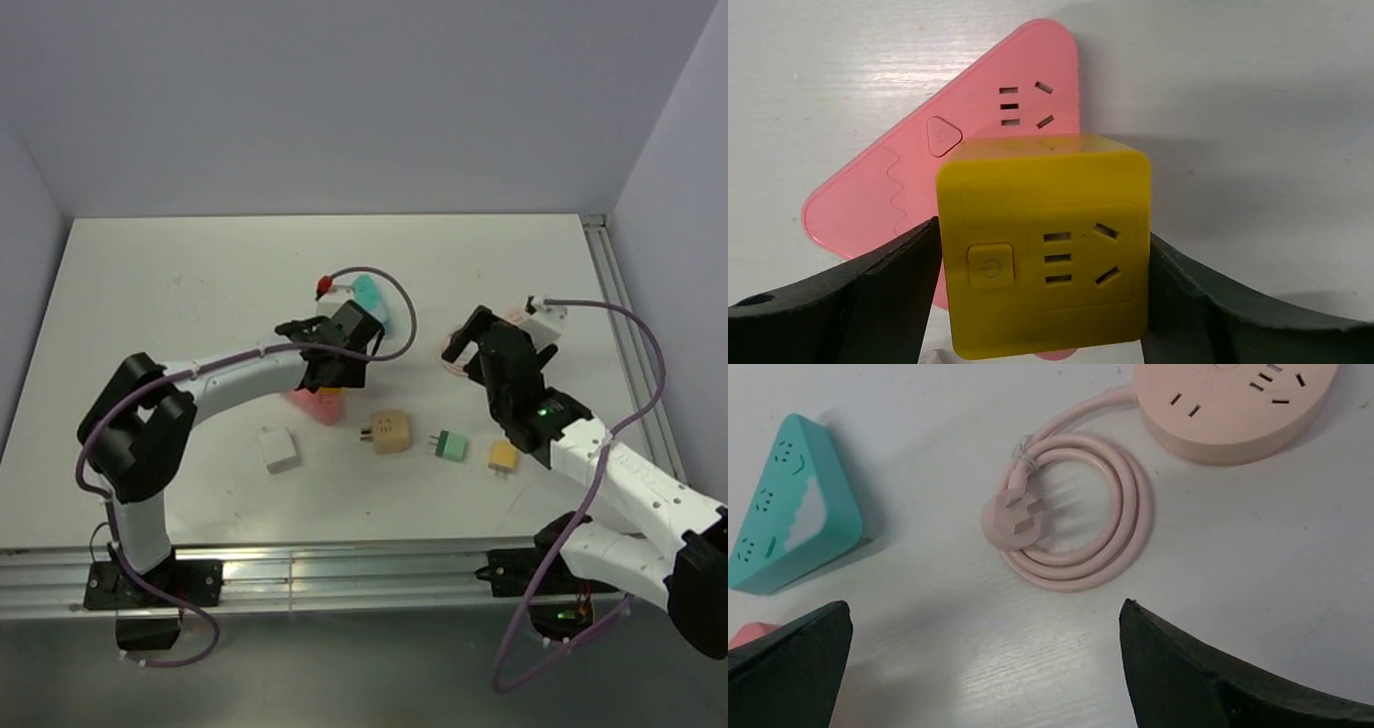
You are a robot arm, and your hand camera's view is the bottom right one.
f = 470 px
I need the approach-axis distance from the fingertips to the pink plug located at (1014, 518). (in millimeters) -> Around 118 mm.
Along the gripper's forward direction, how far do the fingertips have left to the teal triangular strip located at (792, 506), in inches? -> Around 6.6 in.
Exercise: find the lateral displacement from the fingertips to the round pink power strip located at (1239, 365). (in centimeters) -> 13.1 cm to the right.
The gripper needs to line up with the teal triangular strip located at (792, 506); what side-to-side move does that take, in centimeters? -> 14.9 cm to the left.
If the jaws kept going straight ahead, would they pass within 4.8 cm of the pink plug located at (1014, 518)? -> No.
